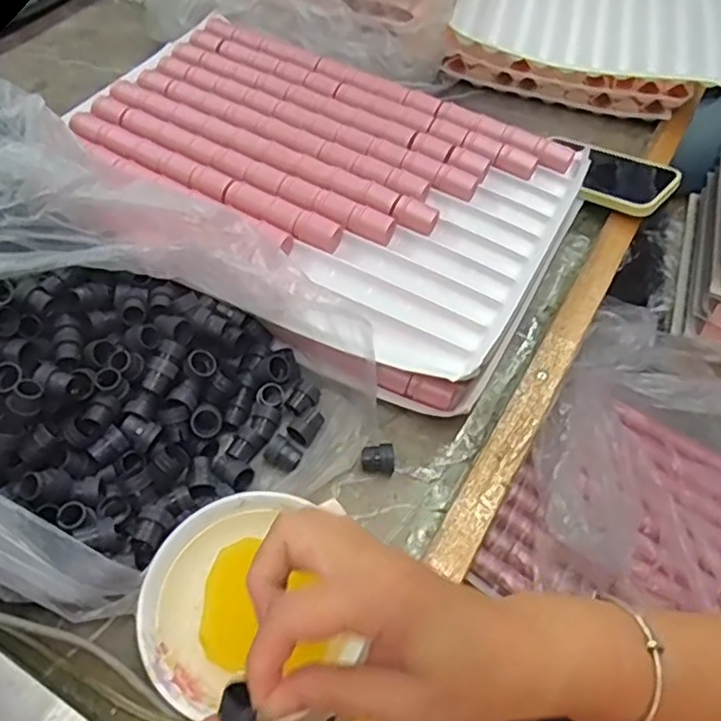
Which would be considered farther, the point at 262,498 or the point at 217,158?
the point at 217,158

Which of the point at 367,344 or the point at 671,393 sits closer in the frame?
the point at 367,344

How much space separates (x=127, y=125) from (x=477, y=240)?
333 mm

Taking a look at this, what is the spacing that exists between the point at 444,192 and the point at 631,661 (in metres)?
0.403

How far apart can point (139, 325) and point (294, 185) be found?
0.594ft

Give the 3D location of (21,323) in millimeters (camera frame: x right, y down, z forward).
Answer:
(-239, -26, 456)

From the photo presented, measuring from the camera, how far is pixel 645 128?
0.761m

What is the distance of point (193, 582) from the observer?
0.407 meters

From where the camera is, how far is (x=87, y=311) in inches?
18.52

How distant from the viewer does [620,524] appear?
672mm

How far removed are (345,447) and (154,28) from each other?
0.581m

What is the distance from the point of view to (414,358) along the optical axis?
46.6 cm

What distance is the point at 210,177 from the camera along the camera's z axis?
0.548 meters

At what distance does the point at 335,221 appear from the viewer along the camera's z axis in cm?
53.6

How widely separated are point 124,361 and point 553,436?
0.468m

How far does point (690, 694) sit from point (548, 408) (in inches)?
8.85

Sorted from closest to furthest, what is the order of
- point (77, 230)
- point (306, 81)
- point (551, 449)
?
point (77, 230)
point (306, 81)
point (551, 449)

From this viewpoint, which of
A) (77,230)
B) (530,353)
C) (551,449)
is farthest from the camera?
(551,449)

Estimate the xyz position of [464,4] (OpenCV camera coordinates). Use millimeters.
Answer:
(150, -513, 932)

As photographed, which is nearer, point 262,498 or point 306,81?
point 262,498

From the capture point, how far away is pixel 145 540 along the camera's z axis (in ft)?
1.311

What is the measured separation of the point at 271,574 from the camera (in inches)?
10.91

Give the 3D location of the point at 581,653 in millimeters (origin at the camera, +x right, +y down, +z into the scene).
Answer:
(91, 121, 274)
